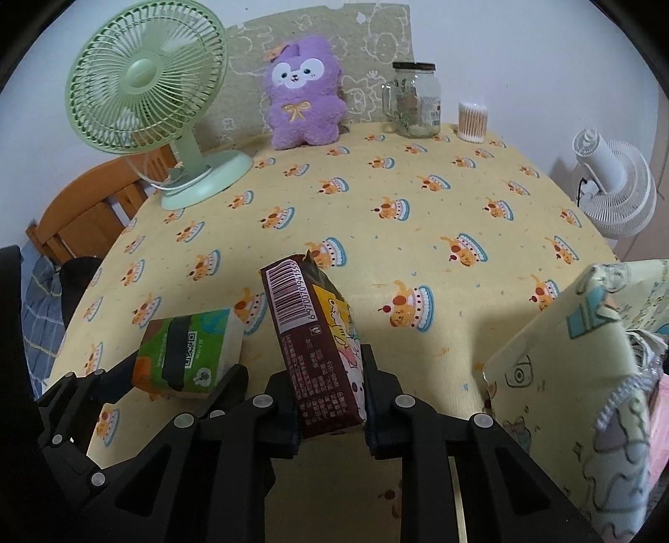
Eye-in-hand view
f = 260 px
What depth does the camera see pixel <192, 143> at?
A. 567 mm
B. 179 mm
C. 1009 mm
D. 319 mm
D
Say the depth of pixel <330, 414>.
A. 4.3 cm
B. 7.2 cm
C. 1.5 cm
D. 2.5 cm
B
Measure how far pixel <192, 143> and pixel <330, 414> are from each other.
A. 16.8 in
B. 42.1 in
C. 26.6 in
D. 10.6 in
A
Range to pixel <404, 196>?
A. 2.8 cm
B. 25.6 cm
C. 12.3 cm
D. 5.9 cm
B
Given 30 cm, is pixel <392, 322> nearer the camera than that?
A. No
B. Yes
B
